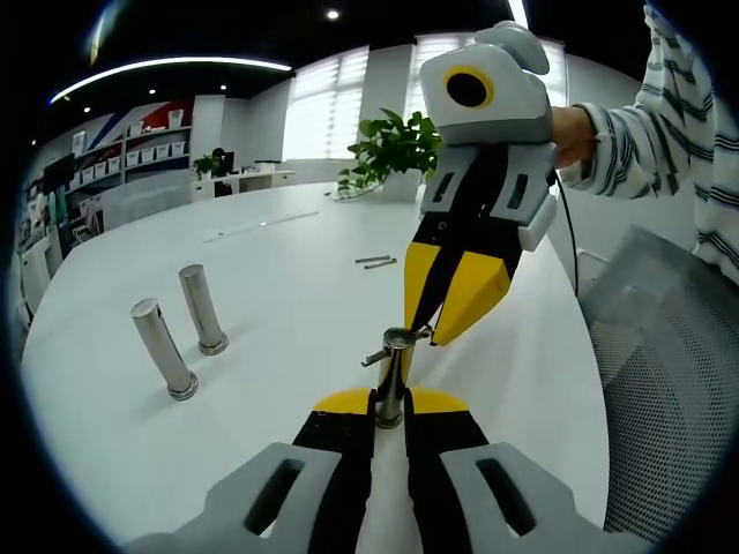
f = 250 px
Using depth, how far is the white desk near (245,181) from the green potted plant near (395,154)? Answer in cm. 346
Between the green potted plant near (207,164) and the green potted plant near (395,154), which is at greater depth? green potted plant near (207,164)
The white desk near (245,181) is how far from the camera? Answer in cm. 316
